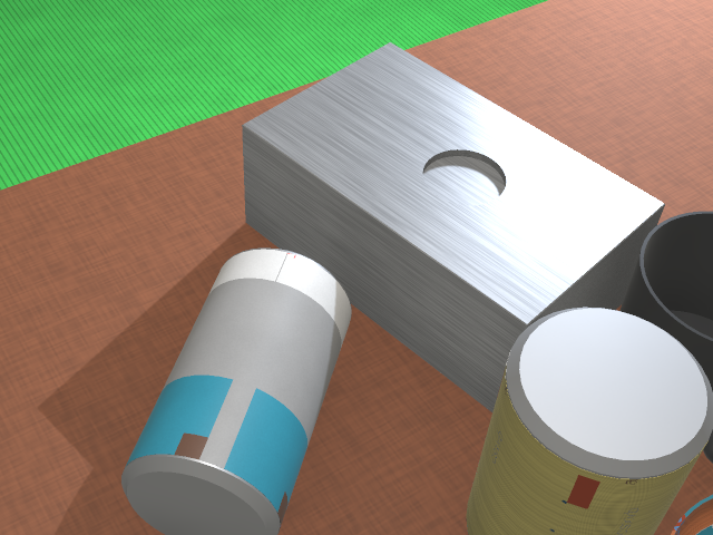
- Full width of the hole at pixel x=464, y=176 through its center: 4.1 cm
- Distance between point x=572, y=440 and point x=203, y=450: 13.6 cm
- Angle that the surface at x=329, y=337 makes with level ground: 63°
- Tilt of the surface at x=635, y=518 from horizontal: 90°
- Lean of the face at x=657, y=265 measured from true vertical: 2°
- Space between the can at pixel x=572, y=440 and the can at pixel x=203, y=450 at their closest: 7.1 cm
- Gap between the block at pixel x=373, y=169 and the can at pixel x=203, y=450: 2.5 cm
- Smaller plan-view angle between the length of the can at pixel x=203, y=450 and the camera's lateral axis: 76°
